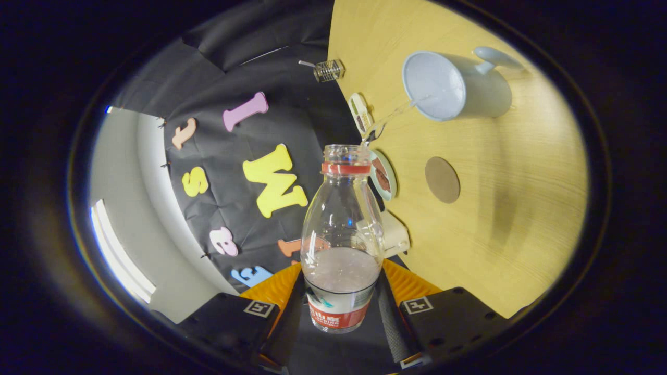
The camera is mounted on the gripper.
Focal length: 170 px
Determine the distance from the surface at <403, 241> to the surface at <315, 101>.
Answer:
I'd say 857 mm.
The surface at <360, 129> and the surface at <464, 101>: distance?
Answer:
Straight line: 508 mm.
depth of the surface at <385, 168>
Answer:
About 502 mm.
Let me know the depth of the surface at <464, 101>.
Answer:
Maybe 83 mm.
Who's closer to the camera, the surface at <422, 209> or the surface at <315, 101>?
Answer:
That would be the surface at <422, 209>.
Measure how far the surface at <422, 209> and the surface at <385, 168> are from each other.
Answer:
Estimated: 182 mm.
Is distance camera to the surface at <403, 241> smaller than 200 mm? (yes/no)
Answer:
no
